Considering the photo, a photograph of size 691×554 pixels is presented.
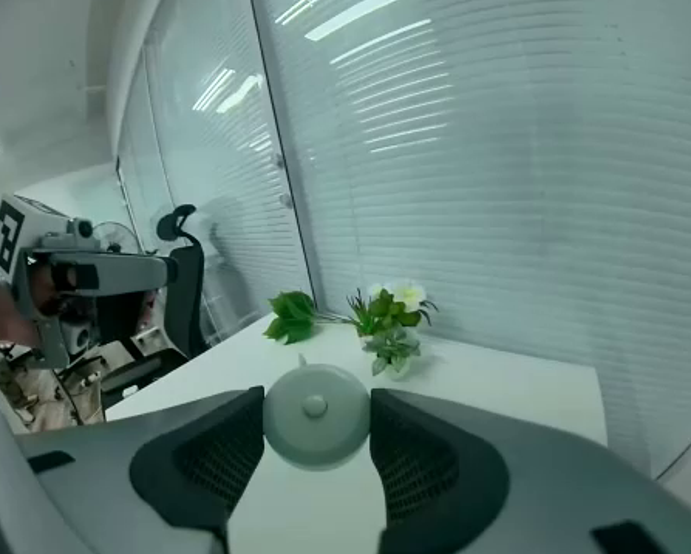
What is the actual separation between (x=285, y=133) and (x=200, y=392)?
0.673 meters

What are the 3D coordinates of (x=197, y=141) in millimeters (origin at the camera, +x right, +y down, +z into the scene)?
(-658, -625, 846)

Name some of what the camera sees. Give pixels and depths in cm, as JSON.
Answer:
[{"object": "teapot", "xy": [314, 412], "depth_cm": 9.3}]

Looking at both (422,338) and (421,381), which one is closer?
(421,381)

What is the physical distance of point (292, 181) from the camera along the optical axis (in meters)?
0.594

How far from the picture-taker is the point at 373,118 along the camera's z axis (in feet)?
1.393

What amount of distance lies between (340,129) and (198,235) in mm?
1138

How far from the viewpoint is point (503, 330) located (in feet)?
1.421

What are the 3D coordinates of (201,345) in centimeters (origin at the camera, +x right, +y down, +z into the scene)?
(-68.5, 33.8, 97.6)

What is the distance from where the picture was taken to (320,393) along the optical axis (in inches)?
3.84

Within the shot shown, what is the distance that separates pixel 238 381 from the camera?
0.449 m

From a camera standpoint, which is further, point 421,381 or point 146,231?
point 146,231

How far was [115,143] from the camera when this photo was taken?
2.180 meters

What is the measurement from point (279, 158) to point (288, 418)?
2.022 feet

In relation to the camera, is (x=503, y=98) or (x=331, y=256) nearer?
(x=503, y=98)

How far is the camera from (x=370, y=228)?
53.8cm

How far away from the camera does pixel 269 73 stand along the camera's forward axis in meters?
0.500

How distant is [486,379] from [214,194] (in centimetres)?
113.8
